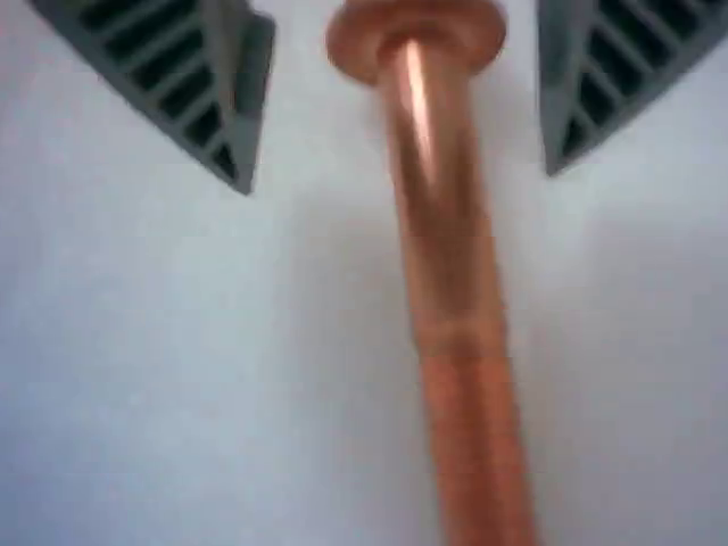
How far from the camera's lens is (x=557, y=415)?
0.646 ft

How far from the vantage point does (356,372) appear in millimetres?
190

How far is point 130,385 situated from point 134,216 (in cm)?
6.5

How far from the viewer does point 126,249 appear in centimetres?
17.3

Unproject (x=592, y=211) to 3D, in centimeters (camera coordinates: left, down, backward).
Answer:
(-7.6, -2.1, -17.1)

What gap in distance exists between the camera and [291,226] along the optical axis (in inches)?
6.75

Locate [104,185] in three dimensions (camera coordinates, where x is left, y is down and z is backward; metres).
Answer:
(0.083, -0.028, -0.165)

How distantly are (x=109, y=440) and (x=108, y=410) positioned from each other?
0.045 feet

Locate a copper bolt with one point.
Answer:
[449, 284]

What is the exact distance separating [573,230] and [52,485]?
0.220m

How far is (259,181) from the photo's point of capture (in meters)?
0.167

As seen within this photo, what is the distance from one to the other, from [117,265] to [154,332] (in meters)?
0.027

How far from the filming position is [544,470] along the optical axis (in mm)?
205

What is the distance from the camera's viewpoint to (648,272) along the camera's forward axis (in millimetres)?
178

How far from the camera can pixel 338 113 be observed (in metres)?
0.160
